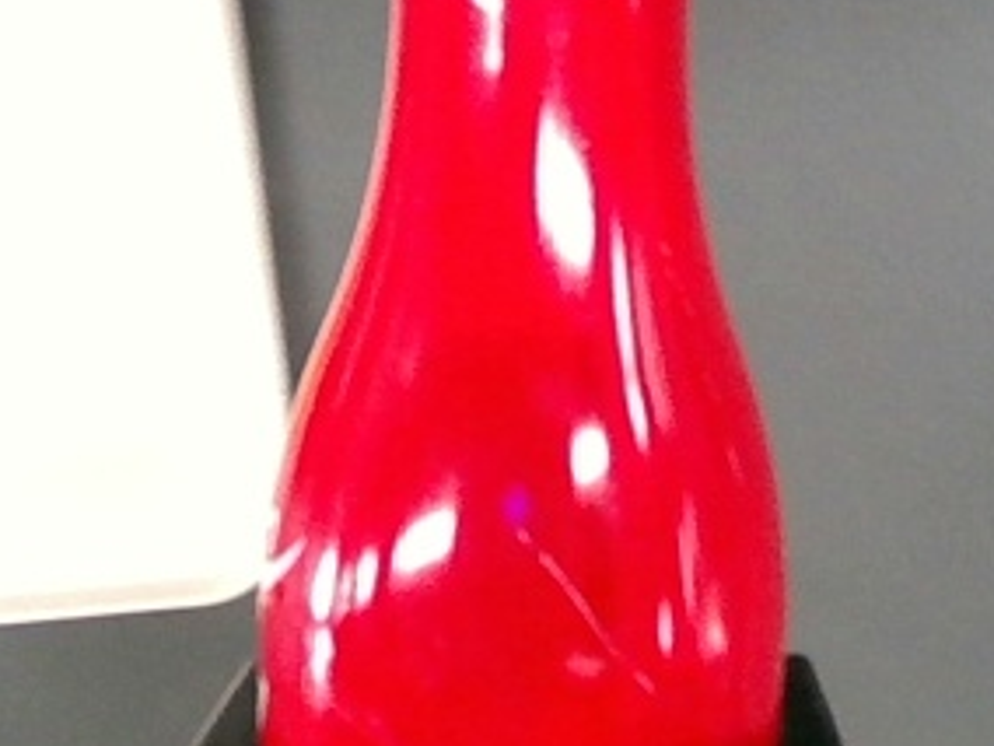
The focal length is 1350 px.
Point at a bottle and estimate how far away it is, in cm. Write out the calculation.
Pixel: (523, 590)
Edge pixels: (299, 404), (757, 404)
Span in pixels = 757 - 299 = 458 px
True span: about 3.9 cm
Distance = focal length * true span / span in pixels = 1350 * 3.9 / 458 = 11.5 cm
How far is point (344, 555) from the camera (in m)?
0.11
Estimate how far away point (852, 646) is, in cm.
41.3
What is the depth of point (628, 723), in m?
0.11
